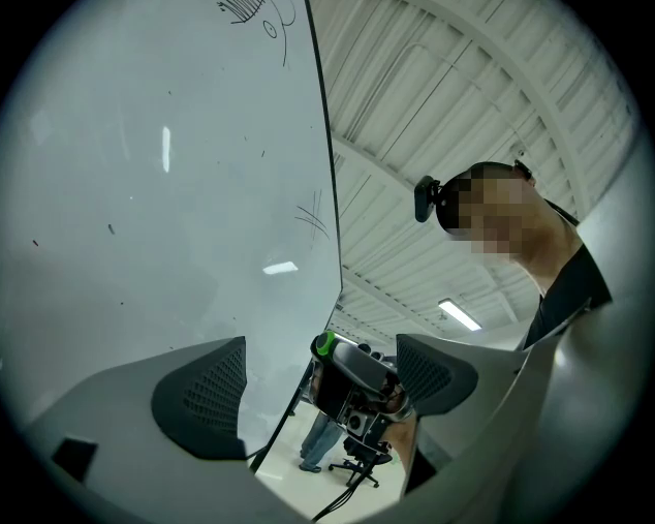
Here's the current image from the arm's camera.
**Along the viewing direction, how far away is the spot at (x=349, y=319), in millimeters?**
The camera is 4483 millimeters from the spot at (x=349, y=319).

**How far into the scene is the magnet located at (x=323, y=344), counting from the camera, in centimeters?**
15 centimeters, roughly.

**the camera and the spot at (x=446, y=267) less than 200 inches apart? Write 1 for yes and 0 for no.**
1

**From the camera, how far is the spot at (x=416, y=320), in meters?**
Its depth is about 3.05 meters.

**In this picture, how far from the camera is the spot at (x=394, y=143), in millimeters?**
1145 millimeters, roughly.

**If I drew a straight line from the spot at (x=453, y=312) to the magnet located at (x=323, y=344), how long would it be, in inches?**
101 inches

